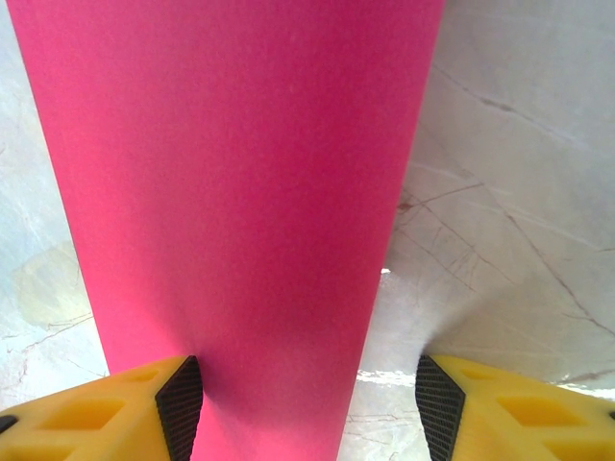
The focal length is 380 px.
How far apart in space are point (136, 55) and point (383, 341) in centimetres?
8.3

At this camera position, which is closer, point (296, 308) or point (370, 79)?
point (370, 79)

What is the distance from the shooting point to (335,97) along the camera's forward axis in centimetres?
6.6

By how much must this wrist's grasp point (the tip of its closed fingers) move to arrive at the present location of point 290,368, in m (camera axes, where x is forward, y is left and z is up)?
(0.008, 0.005, -0.001)

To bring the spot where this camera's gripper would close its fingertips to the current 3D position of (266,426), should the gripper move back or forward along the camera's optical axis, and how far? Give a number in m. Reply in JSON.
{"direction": "forward", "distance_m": 0.021}

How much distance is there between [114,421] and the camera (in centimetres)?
6.2

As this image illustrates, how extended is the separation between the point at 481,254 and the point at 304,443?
0.263 feet

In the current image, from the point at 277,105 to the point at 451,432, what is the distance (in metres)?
0.071

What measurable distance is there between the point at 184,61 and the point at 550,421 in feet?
0.308

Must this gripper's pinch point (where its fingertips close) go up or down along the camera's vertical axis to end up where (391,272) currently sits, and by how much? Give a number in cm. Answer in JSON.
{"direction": "up", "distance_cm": 2.6}

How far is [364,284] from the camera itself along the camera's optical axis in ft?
0.278

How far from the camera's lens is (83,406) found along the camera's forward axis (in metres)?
0.070

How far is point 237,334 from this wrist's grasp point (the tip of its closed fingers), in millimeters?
21

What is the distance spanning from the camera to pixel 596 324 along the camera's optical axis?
2.88 inches

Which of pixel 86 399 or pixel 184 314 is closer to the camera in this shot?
pixel 86 399

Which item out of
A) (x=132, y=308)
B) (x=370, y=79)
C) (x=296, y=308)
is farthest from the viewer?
(x=132, y=308)

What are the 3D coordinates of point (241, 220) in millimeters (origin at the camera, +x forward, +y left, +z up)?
(83, 13, 3)

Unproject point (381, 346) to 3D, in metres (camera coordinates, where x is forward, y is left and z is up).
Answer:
(0.092, -0.019, -0.028)

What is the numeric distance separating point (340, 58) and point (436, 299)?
5.3 centimetres

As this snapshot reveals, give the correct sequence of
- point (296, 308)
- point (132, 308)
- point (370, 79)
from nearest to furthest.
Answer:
point (370, 79), point (296, 308), point (132, 308)

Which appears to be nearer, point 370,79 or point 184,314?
point 370,79

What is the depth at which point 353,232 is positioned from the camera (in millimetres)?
78

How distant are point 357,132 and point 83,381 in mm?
147

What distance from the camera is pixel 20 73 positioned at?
3.46 inches

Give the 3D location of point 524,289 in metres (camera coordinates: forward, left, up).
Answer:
(0.074, -0.044, -0.011)

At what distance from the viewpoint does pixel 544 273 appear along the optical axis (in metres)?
0.072

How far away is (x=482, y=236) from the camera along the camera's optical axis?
2.84 inches
